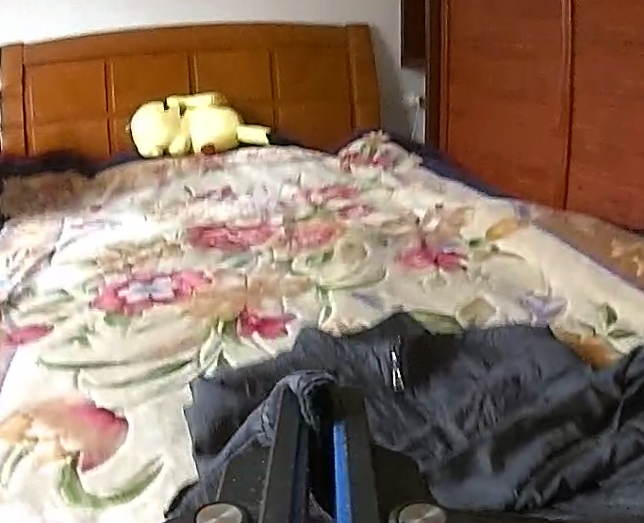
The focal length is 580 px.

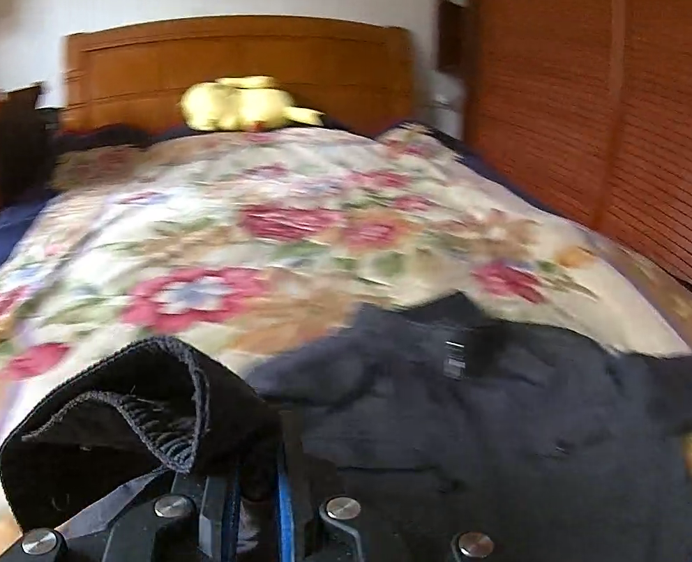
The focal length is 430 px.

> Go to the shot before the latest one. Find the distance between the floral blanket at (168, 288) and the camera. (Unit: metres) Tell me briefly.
Maybe 0.91 meters.
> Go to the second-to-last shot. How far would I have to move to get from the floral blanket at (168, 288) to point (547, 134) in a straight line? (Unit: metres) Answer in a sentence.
I'd say 1.04 meters.
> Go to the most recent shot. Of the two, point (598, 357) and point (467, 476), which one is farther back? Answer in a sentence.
My answer is point (598, 357).
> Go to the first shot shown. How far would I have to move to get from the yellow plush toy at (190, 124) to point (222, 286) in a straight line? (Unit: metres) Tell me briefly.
roughly 1.00 meters
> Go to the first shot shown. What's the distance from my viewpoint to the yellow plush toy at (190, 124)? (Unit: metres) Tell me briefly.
Close to 1.76 meters.
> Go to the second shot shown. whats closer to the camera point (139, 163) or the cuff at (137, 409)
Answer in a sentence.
The nearer one is the cuff at (137, 409).
